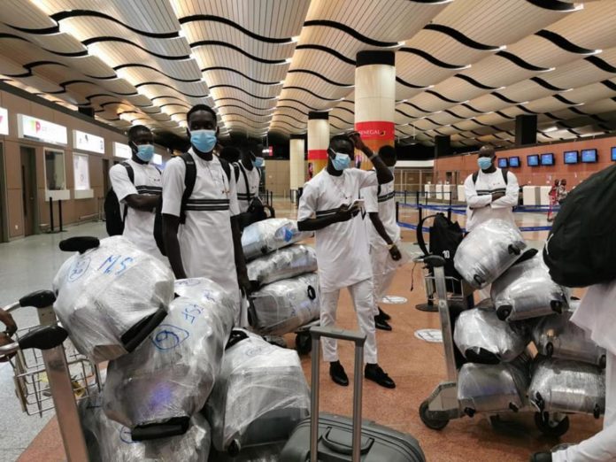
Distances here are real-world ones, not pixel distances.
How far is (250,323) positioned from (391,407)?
1.20 metres

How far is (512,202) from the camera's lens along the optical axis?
5.39 m

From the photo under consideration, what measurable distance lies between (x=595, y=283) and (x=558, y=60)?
17.8 meters

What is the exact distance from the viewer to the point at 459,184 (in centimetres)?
3141

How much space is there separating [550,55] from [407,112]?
12.9m

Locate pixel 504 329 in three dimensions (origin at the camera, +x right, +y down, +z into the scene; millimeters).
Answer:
(1008, 505, 2396)

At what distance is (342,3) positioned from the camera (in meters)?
10.6

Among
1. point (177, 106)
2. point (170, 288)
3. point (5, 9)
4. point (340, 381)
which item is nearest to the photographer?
point (170, 288)

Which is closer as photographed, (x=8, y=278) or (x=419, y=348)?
(x=419, y=348)

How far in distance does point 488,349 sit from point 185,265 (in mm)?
1762

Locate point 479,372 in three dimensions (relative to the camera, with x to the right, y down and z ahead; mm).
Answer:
(867, 715, 2371)

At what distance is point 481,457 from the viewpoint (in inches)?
91.3

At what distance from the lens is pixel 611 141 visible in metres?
20.2

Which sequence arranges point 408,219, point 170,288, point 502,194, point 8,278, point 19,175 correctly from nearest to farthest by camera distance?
point 170,288
point 502,194
point 8,278
point 19,175
point 408,219

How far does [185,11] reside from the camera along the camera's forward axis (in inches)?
443

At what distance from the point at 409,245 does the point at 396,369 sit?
6202 mm

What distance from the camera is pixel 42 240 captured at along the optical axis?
1191 cm

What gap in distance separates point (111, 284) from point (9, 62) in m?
18.0

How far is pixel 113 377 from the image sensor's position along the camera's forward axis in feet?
4.99

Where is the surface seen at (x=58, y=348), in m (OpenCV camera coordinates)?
(-0.67, 0.32, 1.27)

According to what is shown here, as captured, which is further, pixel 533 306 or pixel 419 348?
pixel 419 348

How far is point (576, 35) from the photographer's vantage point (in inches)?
547

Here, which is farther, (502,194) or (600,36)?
(600,36)
